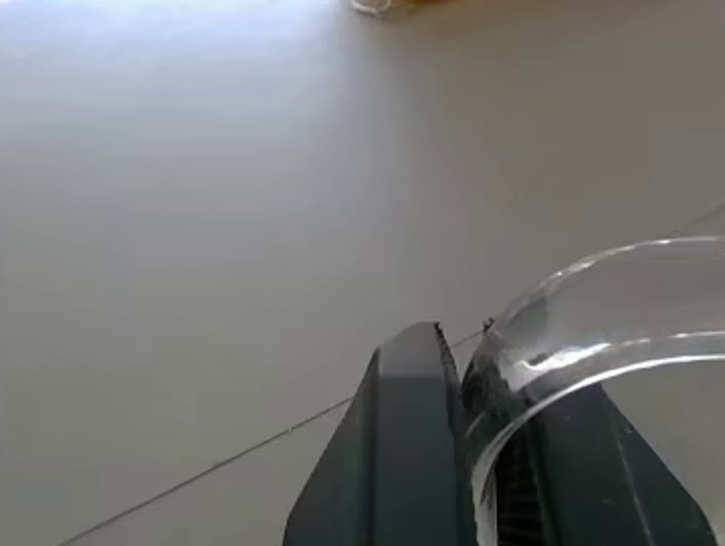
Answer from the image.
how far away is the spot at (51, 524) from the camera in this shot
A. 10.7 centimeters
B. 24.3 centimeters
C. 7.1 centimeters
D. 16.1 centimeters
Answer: D. 16.1 centimeters
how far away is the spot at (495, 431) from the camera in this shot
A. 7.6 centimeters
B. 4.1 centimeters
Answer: A. 7.6 centimeters
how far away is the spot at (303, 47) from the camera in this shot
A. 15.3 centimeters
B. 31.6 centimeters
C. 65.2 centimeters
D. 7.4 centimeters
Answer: B. 31.6 centimeters
